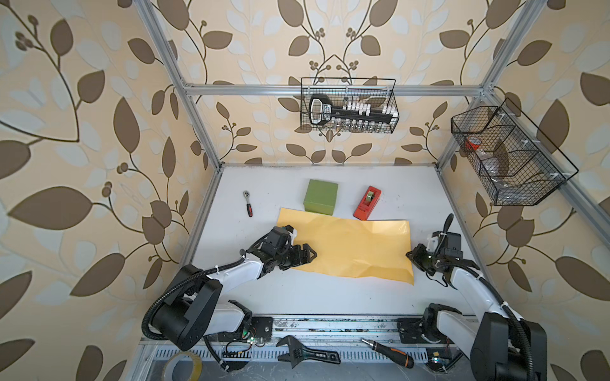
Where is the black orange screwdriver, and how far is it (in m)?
(393, 354), 0.694 m
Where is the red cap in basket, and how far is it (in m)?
(474, 144), 0.820 m
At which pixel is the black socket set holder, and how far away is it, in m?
(322, 110), 0.852 m
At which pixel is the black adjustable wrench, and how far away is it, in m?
(296, 352), 0.707 m
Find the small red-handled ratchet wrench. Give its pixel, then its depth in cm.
(246, 194), 109.2 cm
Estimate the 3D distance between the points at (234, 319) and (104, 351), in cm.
35.0
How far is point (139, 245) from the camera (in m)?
0.734
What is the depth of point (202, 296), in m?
0.439
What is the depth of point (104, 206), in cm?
60.8
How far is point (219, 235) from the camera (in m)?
0.993
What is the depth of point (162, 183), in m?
0.864
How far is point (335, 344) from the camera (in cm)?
73.2
